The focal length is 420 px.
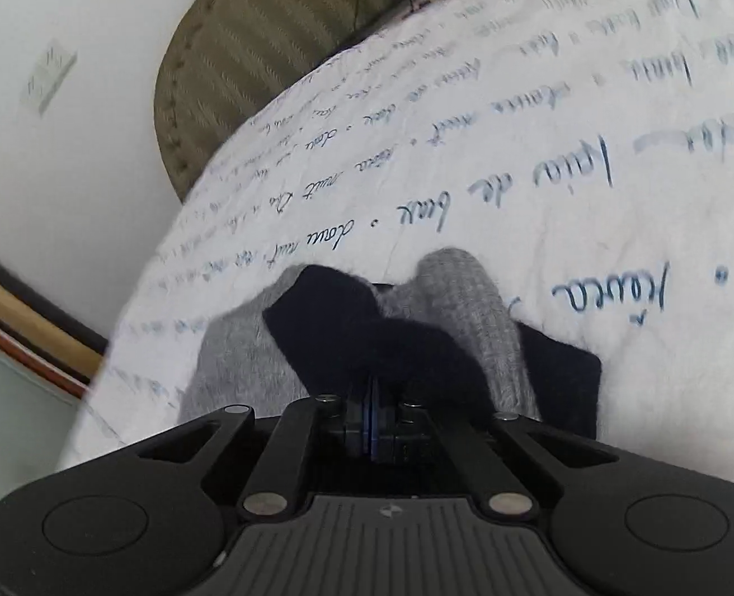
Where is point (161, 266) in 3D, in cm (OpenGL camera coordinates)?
(-32.0, 4.7, -59.1)

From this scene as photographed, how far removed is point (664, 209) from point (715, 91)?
0.08m

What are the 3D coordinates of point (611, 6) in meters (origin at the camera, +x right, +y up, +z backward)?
(0.170, 0.207, -0.202)

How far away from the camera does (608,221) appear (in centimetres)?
14.1

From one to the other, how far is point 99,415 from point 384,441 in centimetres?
54.9

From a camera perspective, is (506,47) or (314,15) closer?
(506,47)

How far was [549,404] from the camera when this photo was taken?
0.11 m

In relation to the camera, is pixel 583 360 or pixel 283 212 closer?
pixel 583 360

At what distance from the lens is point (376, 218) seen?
0.25m

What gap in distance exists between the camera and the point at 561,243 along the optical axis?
152mm

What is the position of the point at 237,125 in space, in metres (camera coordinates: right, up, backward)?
(-0.308, 0.400, -0.882)

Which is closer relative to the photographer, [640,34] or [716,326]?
[716,326]

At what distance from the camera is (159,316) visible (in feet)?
1.56

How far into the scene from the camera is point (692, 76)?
0.14m

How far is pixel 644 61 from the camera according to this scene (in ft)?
0.53

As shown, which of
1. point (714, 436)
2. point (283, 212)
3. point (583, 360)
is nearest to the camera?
point (714, 436)

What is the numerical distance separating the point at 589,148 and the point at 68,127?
1.09 metres

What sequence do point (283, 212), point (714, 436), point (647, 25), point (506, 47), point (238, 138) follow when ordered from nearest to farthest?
point (714, 436) → point (647, 25) → point (506, 47) → point (283, 212) → point (238, 138)

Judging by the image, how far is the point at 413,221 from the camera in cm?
22.5

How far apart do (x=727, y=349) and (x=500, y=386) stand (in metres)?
0.07

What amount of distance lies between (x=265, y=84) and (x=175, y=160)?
11.02 inches

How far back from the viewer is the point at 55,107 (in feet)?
2.39

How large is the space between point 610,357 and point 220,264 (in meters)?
0.38
